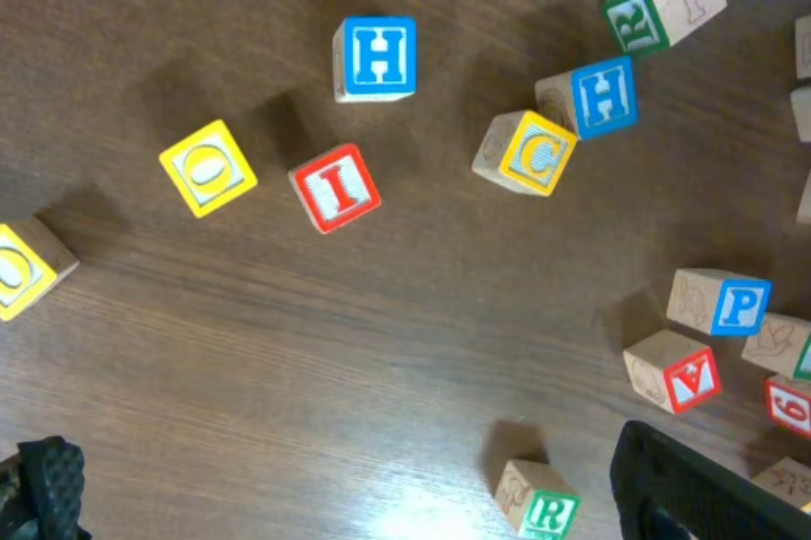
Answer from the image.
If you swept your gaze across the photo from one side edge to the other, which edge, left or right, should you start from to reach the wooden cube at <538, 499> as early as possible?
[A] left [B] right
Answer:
B
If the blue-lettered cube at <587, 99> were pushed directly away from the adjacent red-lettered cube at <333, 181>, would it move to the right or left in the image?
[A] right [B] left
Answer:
A
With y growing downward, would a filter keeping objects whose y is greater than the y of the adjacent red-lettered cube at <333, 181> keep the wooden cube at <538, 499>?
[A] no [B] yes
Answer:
B
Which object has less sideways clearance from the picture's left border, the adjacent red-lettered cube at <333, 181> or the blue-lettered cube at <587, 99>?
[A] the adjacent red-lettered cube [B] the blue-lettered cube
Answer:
A
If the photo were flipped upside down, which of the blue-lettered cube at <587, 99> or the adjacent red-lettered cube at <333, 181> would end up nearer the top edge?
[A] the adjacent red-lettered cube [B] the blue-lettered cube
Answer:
A
